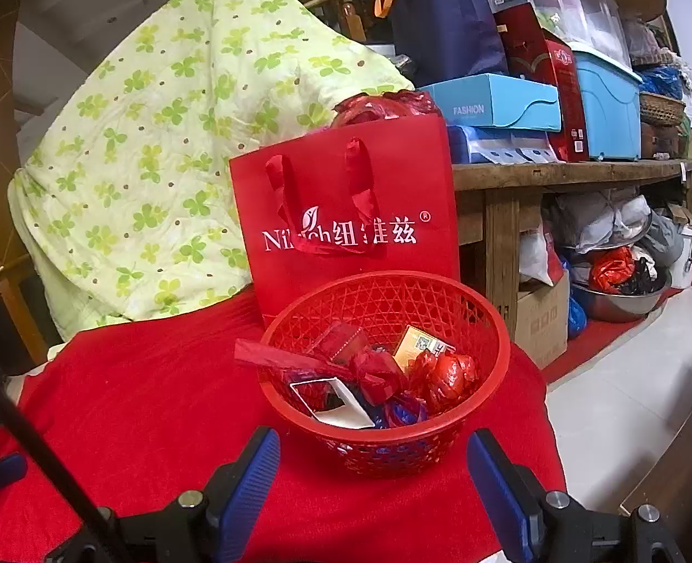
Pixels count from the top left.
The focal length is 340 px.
<question>Is the point at (x=567, y=103) nearer to the camera than the smooth matt paper bag at pixel (x=348, y=217), or the other way round? Return JSON.</question>
<answer>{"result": "smooth matt paper bag at pixel (x=348, y=217)"}</answer>
<question>Give me the depth of the point at (x=439, y=395). I need it in mm. A rough figure will do. Return JSON.</question>
<answer>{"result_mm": 309}</answer>
<question>checking depth order, the glossy red plastic lattice basket at pixel (x=387, y=338) or the point at (x=522, y=554) nearer the camera? Return JSON.</question>
<answer>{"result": "point at (x=522, y=554)"}</answer>
<question>what is distance between the glossy red plastic lattice basket at pixel (x=387, y=338) and the smooth matt paper bag at pixel (x=348, y=217)
I need it in mm. A rough figure will do. Return JSON.</question>
<answer>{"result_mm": 181}</answer>
<question>does the camera sit more than 600 millimeters from the point at (x=206, y=301)
Return JSON.</question>
<answer>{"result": true}</answer>
<question>How much distance separates the camera from the point at (x=356, y=61) (mm)? A rough figure will do. Return JSON.</question>
<answer>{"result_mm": 723}</answer>
